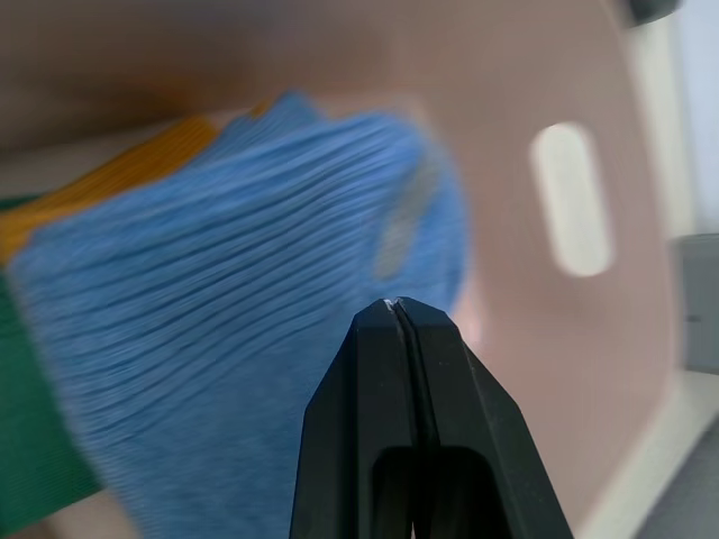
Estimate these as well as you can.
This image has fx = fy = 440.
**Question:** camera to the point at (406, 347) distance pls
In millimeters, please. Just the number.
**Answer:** 72

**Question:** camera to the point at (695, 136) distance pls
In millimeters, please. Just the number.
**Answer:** 442

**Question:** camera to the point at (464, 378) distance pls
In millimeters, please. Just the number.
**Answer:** 66

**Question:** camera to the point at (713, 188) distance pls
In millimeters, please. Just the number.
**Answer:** 445

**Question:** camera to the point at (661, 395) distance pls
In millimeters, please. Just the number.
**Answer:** 173

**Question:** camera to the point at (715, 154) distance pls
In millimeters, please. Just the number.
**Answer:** 436

